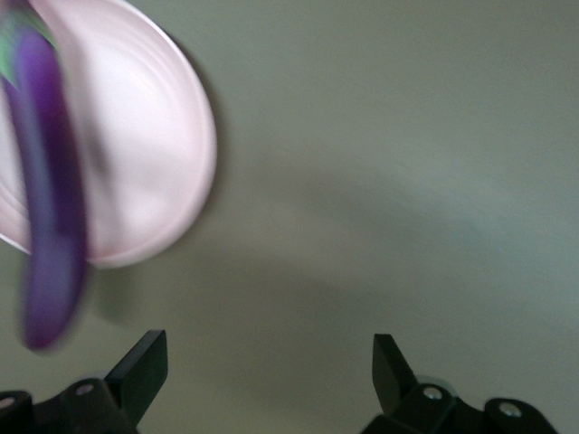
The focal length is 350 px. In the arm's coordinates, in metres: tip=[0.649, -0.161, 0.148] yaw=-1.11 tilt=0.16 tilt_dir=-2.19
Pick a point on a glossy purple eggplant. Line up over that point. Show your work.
Glossy purple eggplant: pixel (31, 72)
Spot straight below the gripper: (267, 253)
Gap right in the picture ≈ -0.140 m
Gap up in the picture ≈ 0.141 m
Picture right, in the arm's axes = (cos(yaw), sin(yaw)) = (cos(-1.11), sin(-1.11)) = (0.445, -0.896)
Picture up, in the arm's axes = (-sin(yaw), cos(yaw)) = (0.896, 0.445)
Move = gap right × picture right + gap up × picture up = -0.140 × (0.445, -0.896) + 0.141 × (0.896, 0.445) = (0.064, 0.188) m
New position = tip + move = (0.649, -0.161) + (0.064, 0.188) = (0.713, 0.027) m
Distance to move = √(0.064² + 0.188²) = 0.199 m
Lined up before the move (within 0.02 m)? 0.199 ≥ 0.02, so no
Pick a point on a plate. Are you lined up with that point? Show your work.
Plate: pixel (143, 126)
Spot straight below the gripper: (267, 253)
Gap right in the picture ≈ -0.092 m
Gap up in the picture ≈ 0.110 m
Picture right, in the arm's axes = (cos(yaw), sin(yaw)) = (cos(-1.11), sin(-1.11)) = (0.445, -0.896)
Picture up, in the arm's axes = (-sin(yaw), cos(yaw)) = (0.896, 0.445)
Move = gap right × picture right + gap up × picture up = -0.092 × (0.445, -0.896) + 0.110 × (0.896, 0.445) = (0.058, 0.131) m
New position = tip + move = (0.649, -0.161) + (0.058, 0.131) = (0.707, -0.030) m
Distance to move = √(0.058² + 0.131²) = 0.143 m
Lined up (within 0.02 m)? 0.143 ≥ 0.02, so no
